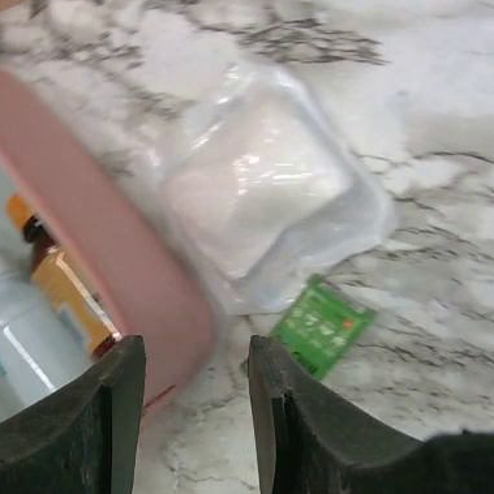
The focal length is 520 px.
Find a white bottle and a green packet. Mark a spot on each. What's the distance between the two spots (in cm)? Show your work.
White bottle: pixel (25, 338), depth ≈ 24.3 cm
Green packet: pixel (323, 322), depth ≈ 22.8 cm
Offset across the image ≈ 13.9 cm
Depth offset = 24.3 − 22.8 = 1.5 cm
Straight-line distance = √(offset across the image² + depth offset²) = √(13.9² + 1.5²) = 14.0 cm
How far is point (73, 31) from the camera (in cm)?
27.9
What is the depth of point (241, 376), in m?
0.263
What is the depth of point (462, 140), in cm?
22.6
